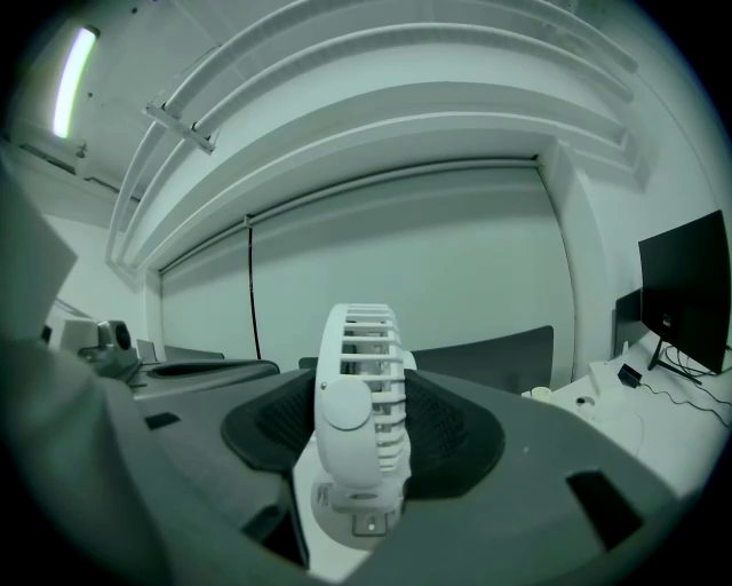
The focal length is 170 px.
How long would a straight line from pixel [281, 394] to the white fan at [355, 342] be? If something is missing from the image, reply "missing".
=> approx. 0.045m
